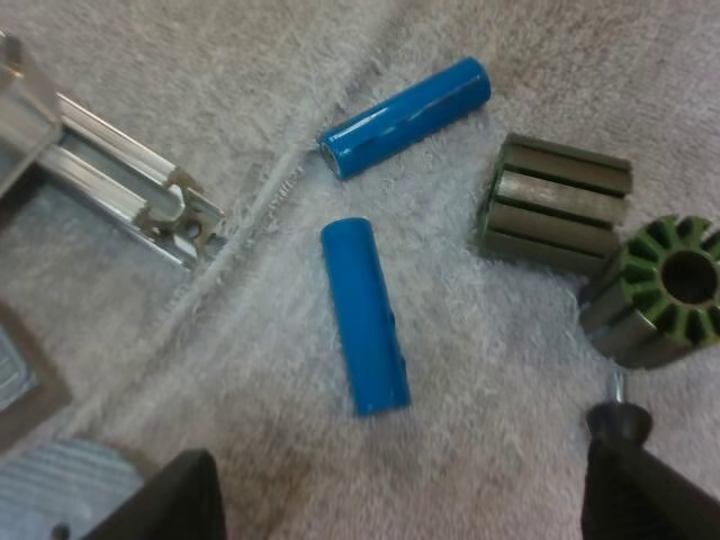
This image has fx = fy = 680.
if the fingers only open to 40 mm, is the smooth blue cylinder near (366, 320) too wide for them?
No.
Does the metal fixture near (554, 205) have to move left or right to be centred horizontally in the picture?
left
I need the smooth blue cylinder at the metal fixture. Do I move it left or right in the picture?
right
